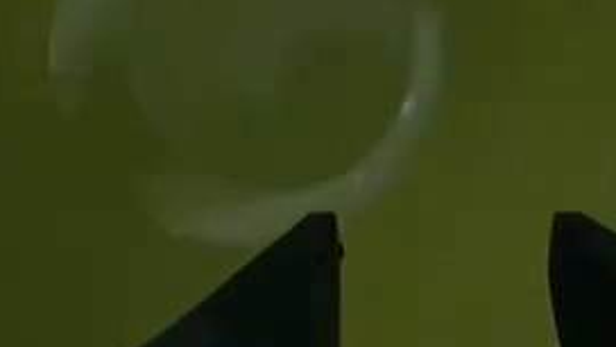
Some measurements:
<question>Compare the depth of point (603, 128) and point (143, 305); which is closer to the camera?</question>
<answer>point (603, 128)</answer>
<question>distance camera point (91, 264)
[centimetres] A rough figure will do. Number only.</question>
<answer>21</answer>
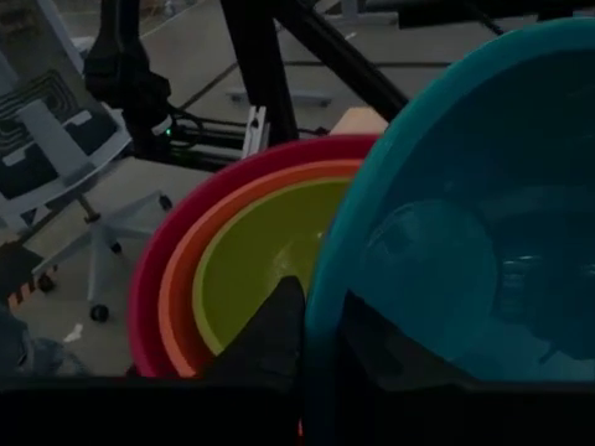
<question>Compare the depth of point (109, 259) and point (41, 202); which is closer to the camera?</question>
<answer>point (41, 202)</answer>
<question>distance camera point (133, 32)
[centimetres] A rough figure will do. Number only.</question>
<answer>51</answer>
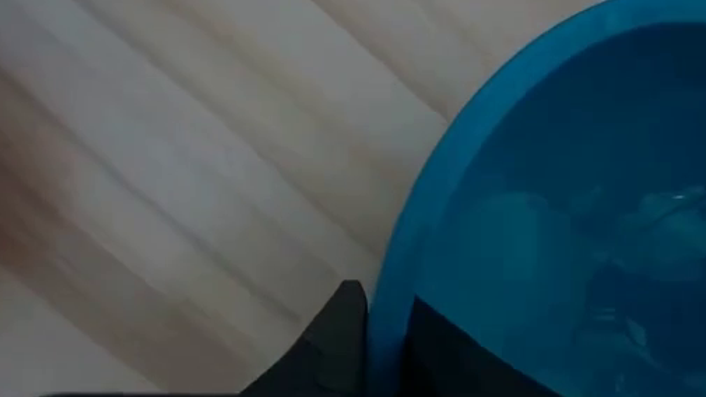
<question>distance camera point (176, 118)
[centimetres] A rough figure will do. Number only.</question>
<answer>17</answer>
